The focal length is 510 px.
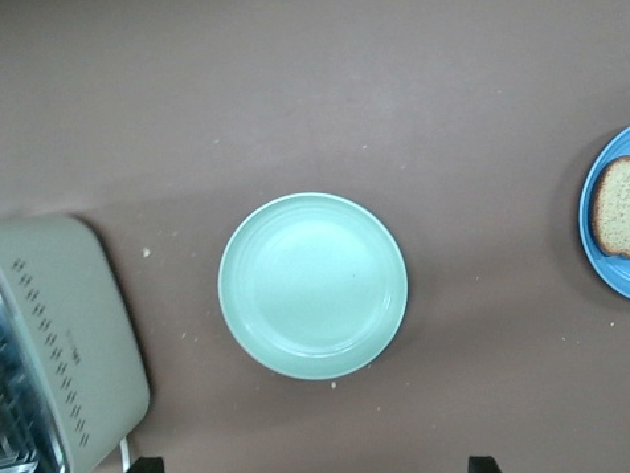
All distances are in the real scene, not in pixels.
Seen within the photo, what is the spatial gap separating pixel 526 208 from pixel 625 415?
26.1cm

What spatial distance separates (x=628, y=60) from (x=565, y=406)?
0.37m

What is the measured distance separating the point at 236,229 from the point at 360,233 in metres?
0.14

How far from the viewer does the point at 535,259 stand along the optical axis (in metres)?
0.53

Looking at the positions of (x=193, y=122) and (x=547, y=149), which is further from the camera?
(x=193, y=122)

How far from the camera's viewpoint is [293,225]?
1.782ft

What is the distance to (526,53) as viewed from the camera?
51.0 cm

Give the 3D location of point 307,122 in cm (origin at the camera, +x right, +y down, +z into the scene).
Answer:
(-0.7, -11.7, 54.1)

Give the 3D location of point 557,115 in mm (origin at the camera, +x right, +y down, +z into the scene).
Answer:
(247, -123, 513)

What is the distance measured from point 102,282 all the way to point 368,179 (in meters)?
0.29

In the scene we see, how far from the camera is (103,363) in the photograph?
19.70 inches

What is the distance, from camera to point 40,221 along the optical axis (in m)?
0.51

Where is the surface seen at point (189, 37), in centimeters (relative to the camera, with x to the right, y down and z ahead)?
(-12.6, -20.1, 54.5)

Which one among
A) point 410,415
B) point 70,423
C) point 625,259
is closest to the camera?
point 70,423

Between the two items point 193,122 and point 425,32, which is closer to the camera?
point 425,32

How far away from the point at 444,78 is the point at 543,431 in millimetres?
399

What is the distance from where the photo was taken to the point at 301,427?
1.891ft

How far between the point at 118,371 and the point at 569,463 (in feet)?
1.65

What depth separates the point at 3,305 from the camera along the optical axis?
15.96 inches

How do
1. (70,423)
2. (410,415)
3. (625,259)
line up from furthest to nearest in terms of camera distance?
(410,415) > (625,259) > (70,423)

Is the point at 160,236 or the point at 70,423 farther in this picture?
the point at 160,236

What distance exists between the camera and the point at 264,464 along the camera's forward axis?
0.59 m

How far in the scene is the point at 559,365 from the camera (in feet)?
1.76
